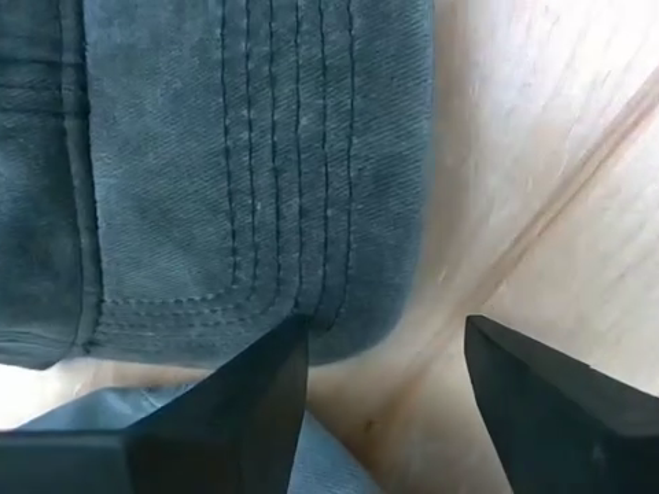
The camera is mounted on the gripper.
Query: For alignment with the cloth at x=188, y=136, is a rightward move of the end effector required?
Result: no
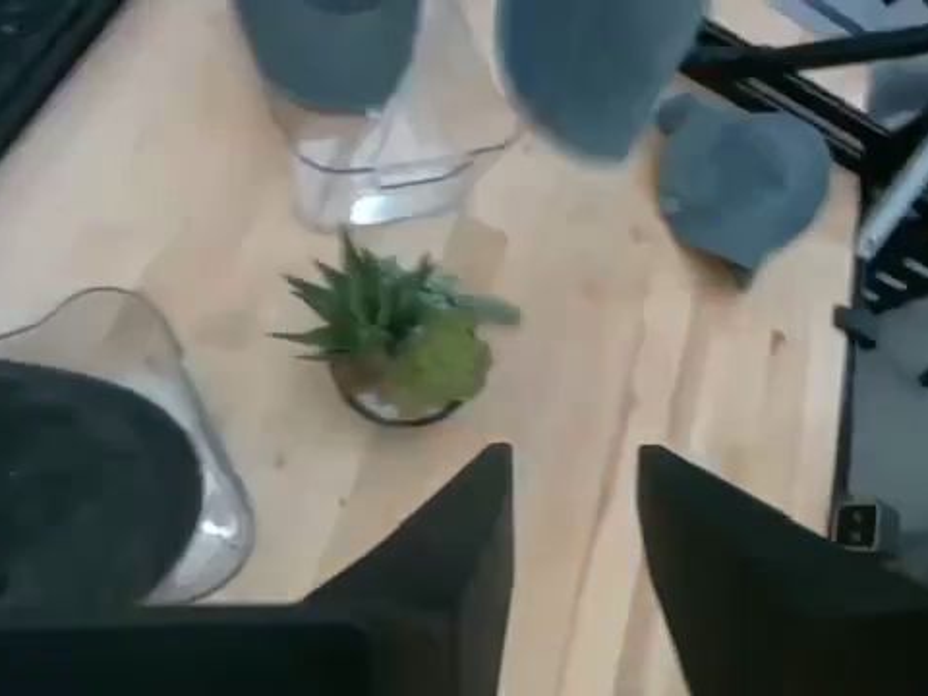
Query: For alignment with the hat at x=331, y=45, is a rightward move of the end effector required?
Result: no
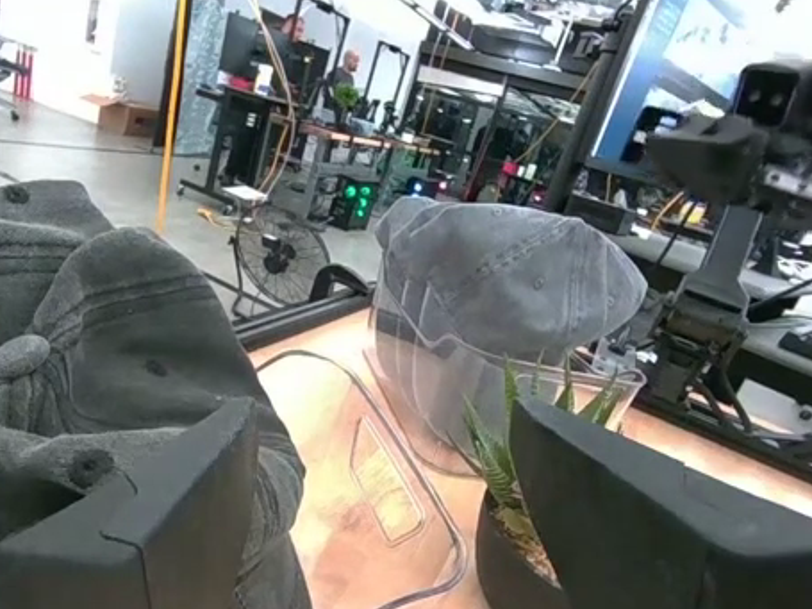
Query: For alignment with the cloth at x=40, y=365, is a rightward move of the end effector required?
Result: no
